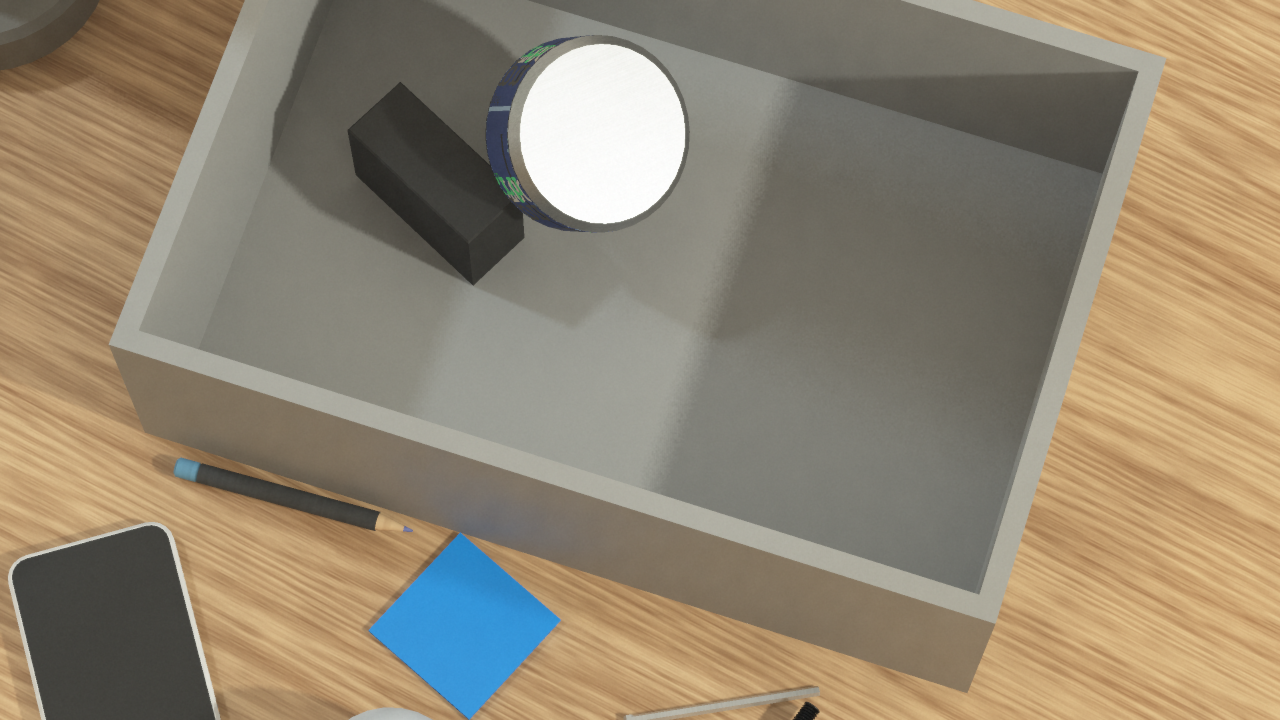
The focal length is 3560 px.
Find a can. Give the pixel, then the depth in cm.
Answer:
(587, 134), 152.5 cm

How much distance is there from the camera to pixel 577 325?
159.1cm

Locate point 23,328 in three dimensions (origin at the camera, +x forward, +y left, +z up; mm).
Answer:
(1591, 276, 14)

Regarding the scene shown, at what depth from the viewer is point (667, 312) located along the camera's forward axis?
5.226ft

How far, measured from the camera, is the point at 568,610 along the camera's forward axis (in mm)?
1551

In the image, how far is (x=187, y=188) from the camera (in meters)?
1.485

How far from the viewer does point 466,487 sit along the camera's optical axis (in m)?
1.491

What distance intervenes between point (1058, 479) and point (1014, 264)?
0.333ft

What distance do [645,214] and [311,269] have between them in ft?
0.533

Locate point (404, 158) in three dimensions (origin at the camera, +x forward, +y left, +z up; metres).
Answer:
(1.557, 0.103, 0.088)

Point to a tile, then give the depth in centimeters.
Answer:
(464, 626), 154.6 centimeters

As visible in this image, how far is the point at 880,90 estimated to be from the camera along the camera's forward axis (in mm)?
1609

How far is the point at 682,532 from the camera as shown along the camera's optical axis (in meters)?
1.449

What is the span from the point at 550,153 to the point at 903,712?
0.285 meters

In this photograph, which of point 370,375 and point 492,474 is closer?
point 492,474

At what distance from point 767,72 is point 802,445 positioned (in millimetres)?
180

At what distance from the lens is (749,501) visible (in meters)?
1.565

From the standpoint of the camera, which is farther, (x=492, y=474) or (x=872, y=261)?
(x=872, y=261)
